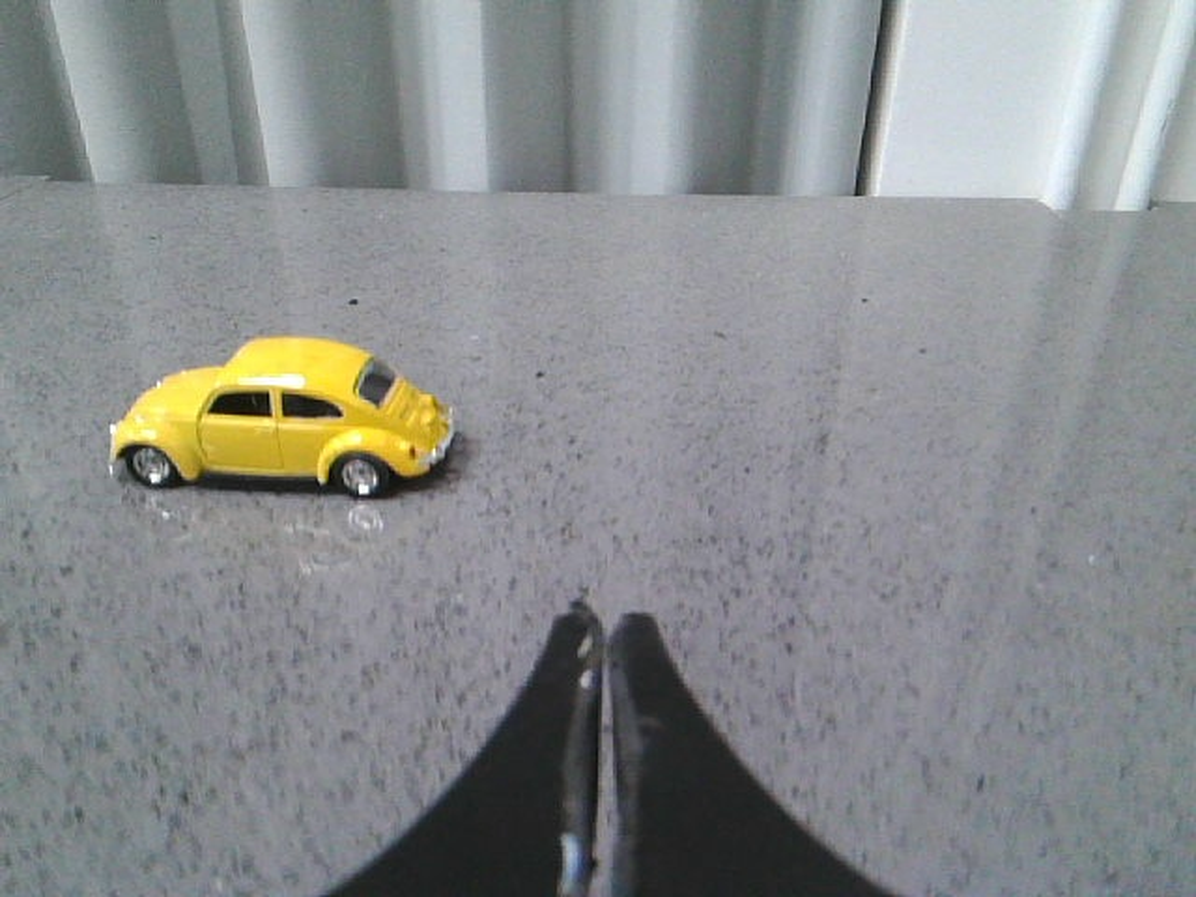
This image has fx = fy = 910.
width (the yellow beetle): 2 inches
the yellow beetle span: 4 inches
